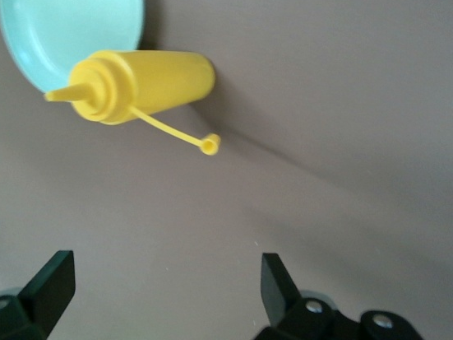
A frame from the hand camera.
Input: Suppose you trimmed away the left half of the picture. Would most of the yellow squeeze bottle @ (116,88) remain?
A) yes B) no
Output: B)
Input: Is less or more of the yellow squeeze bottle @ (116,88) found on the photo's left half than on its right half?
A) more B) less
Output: A)
